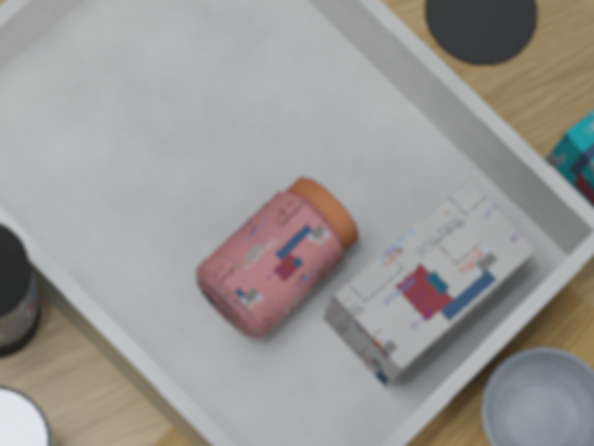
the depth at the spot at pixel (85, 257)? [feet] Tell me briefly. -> The spot at pixel (85, 257) sits 4.0 ft from the camera.
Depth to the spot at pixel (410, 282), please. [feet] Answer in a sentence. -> The z-distance from the camera to the spot at pixel (410, 282) is 3.8 ft.
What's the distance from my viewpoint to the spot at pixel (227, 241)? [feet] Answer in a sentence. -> From the viewpoint of this photo, the spot at pixel (227, 241) is 3.8 ft away.
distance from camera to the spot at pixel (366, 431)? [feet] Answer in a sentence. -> The camera is separated from the spot at pixel (366, 431) by 3.9 ft.
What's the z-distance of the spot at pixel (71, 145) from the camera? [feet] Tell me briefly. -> The depth of the spot at pixel (71, 145) is 4.0 ft.
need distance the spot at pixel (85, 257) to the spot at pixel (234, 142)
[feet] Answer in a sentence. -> In the real scene, the spot at pixel (85, 257) and the spot at pixel (234, 142) are separated by 0.4 ft, point to point.
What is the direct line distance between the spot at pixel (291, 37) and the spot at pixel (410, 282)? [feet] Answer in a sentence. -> The Euclidean distance from the spot at pixel (291, 37) to the spot at pixel (410, 282) measures 0.7 ft.
